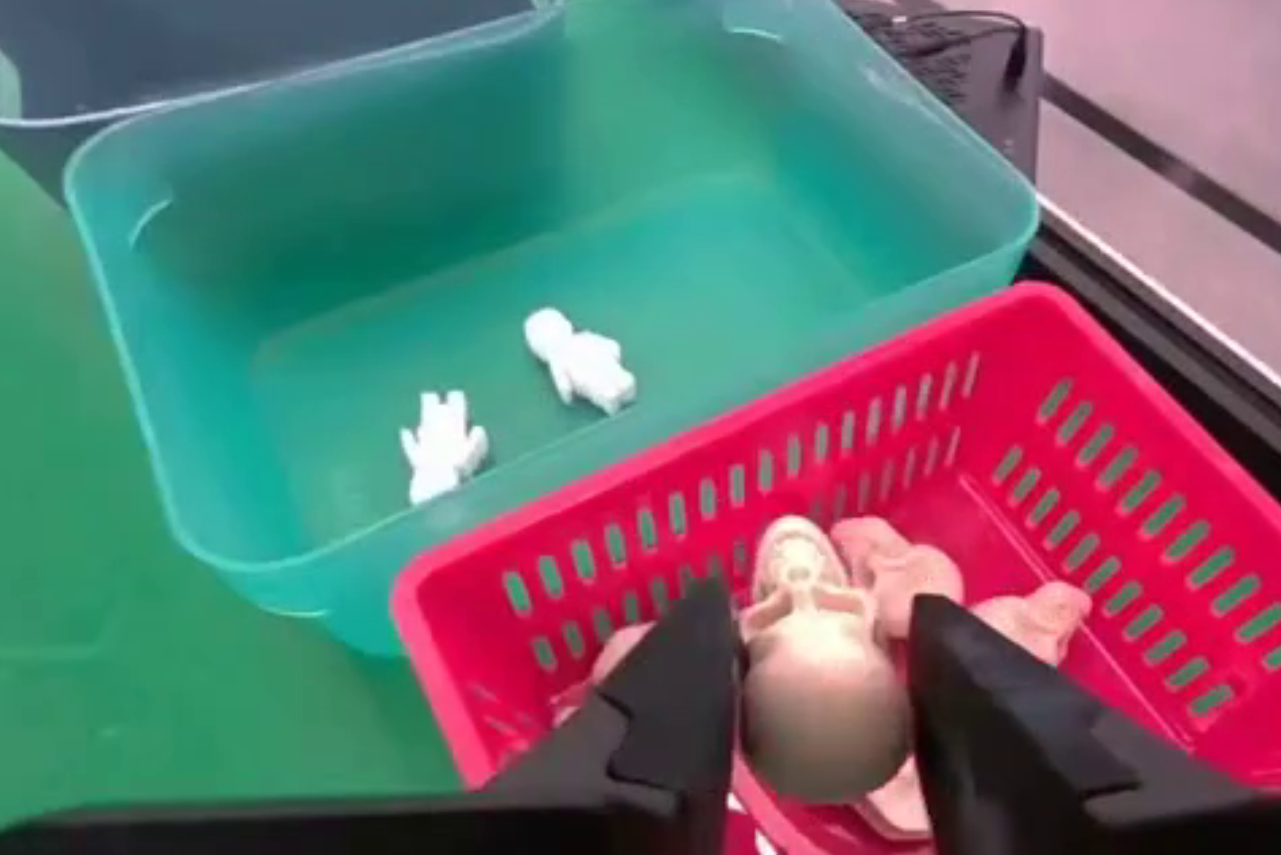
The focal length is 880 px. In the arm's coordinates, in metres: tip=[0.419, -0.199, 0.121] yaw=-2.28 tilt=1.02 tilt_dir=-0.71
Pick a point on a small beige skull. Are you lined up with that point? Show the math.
Small beige skull: at (821, 702)
Going straight down, the gripper lands at: (827, 631)
Gap right in the image ≈ -0.002 m
Gap up in the image ≈ -0.014 m
Image right, in the arm's axes = (cos(yaw), sin(yaw)) = (cos(-2.28), sin(-2.28)) = (-0.651, -0.759)
Image up, in the arm's axes = (-sin(yaw), cos(yaw)) = (0.759, -0.651)
Move = gap right * image right + gap up * image up = -0.002 * (-0.651, -0.759) + (-0.014) * (0.759, -0.651) = (-0.009, 0.011) m
New position = tip + move = (0.419, -0.199) + (-0.009, 0.011) = (0.410, -0.188) m
Distance to move = sqrt((-0.009)^2 + 0.011^2) = 0.014 m
Lined up (within 0.02 m)? 0.014 < 0.02, so yes
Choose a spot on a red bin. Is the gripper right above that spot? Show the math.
Red bin: at (1274, 656)
Going straight down, the gripper lands at: (827, 631)
Gap right in the image ≈ 0.094 m
Gap up in the image ≈ 0.027 m (measured in the arm's xy plane; from this camera angle, the point appears below the landing spot)
Image right, in the arm's axes = (cos(yaw), sin(yaw)) = (cos(-2.28), sin(-2.28)) = (-0.651, -0.759)
Image up, in the arm's axes = (-sin(yaw), cos(yaw)) = (0.759, -0.651)
Move = gap right * image right + gap up * image up = 0.094 * (-0.651, -0.759) + 0.027 * (0.759, -0.651) = (-0.041, -0.089) m
New position = tip + move = (0.419, -0.199) + (-0.041, -0.089) = (0.378, -0.288) m
Distance to move = sqrt((-0.041)^2 + (-0.089)^2) = 0.098 m
Lined up (within 0.02 m)? 0.098 >= 0.02, so no
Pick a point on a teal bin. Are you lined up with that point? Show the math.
Teal bin: at (198, 292)
Going straight down, the gripper lands at: (827, 631)
Gap right in the image ≈ -0.149 m
Gap up in the image ≈ 0.120 m
Image right, in the arm's axes = (cos(yaw), sin(yaw)) = (cos(-2.28), sin(-2.28)) = (-0.651, -0.759)
Image up, in the arm's axes = (-sin(yaw), cos(yaw)) = (0.759, -0.651)
Move = gap right * image right + gap up * image up = -0.149 * (-0.651, -0.759) + 0.120 * (0.759, -0.651) = (0.188, 0.035) m
New position = tip + move = (0.419, -0.199) + (0.188, 0.035) = (0.607, -0.164) m
Distance to move = sqrt(0.188^2 + 0.035^2) = 0.191 m
Lined up (within 0.02 m)? 0.191 >= 0.02, so no
